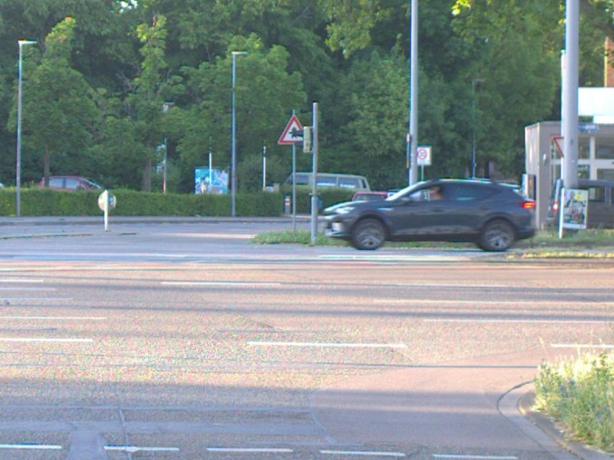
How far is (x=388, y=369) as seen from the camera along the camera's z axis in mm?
23003

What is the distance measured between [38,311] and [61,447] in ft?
41.7

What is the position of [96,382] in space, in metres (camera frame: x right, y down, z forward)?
(-1.61, 1.17, 20.53)

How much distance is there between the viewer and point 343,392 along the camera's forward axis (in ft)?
67.6

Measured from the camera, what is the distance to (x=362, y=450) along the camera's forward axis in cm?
1644

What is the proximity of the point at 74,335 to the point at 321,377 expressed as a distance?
14.2 feet

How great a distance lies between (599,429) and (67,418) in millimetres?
3451

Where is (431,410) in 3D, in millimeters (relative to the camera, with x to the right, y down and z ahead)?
(885, 1280, 19272)

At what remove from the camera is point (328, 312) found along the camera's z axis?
2943 centimetres

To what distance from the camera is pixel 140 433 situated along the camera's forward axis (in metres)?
16.7

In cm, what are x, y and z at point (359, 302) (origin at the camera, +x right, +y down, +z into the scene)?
(61, 84, 3134)

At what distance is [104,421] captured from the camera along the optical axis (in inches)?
690

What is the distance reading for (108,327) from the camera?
26.6 meters

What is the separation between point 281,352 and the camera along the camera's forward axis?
24422 mm

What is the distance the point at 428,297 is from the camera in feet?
106

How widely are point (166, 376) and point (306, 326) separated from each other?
6345 millimetres
